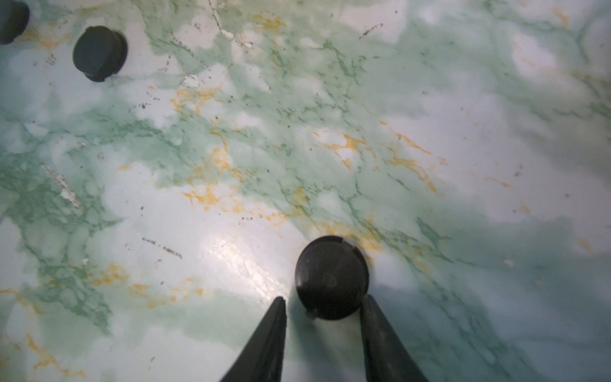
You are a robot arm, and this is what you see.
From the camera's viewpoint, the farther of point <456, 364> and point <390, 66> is point <390, 66>.
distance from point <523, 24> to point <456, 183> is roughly 8.9 centimetres
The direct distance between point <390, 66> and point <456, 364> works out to 13.7 centimetres.
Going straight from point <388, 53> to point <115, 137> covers 17.4 centimetres.
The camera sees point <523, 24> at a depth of 11.1 centimetres.
